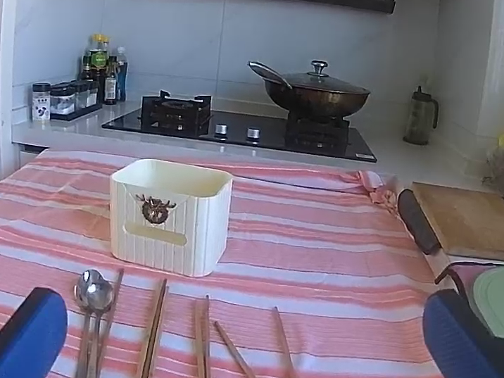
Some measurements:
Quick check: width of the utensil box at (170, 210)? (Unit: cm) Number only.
17.2
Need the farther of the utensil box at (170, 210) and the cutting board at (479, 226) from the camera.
cutting board
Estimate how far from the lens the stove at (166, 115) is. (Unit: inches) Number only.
50.5
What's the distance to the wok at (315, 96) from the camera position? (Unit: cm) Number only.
115.1
